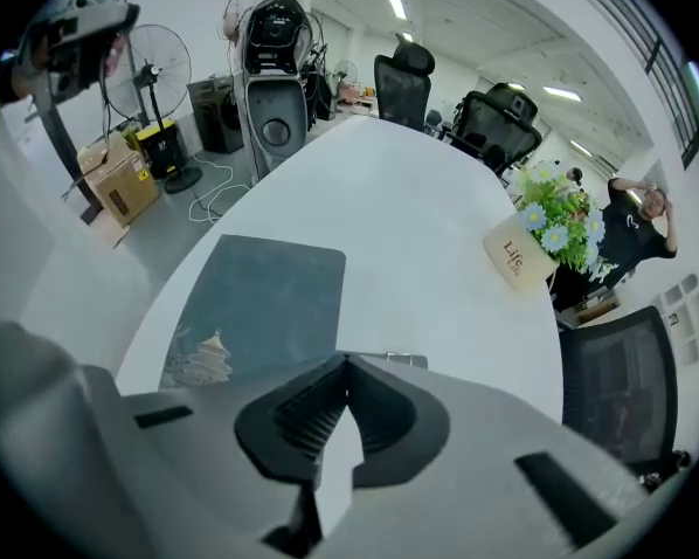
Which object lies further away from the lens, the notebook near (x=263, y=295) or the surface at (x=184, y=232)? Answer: The surface at (x=184, y=232) sits farther back.
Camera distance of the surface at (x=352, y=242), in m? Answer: Its depth is about 0.212 metres.
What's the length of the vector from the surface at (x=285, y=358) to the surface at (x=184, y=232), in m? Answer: I'd say 1.438 metres.
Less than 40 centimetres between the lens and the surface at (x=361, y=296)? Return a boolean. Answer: true
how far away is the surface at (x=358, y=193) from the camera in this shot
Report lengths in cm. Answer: Estimated at 26.2 centimetres.
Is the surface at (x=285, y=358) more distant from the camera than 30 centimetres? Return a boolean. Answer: false
